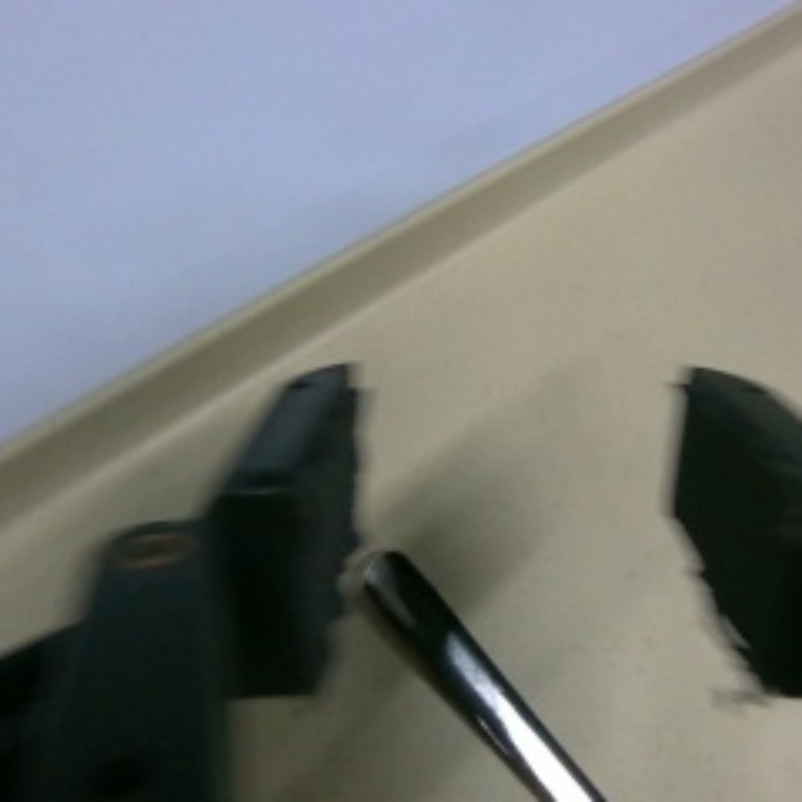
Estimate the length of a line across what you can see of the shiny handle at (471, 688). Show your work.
True size ≈ 1.0 cm
Opposite edges: (451, 706), (497, 667)
Size in the image = √((497 - 451)² + (706 - 667)²) = 60 px
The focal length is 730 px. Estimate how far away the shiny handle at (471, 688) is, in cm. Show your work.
Distance from the camera = focal length × true size / size in the image = 730 × 1.0 / 60 = 12.2 cm
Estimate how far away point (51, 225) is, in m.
0.142
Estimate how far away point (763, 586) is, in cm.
7.9
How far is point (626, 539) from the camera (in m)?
0.143
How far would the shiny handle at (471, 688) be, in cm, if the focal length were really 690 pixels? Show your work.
Distance from the camera = focal length × true size / size in the image = 690 × 1.0 / 60 = 11.5 cm
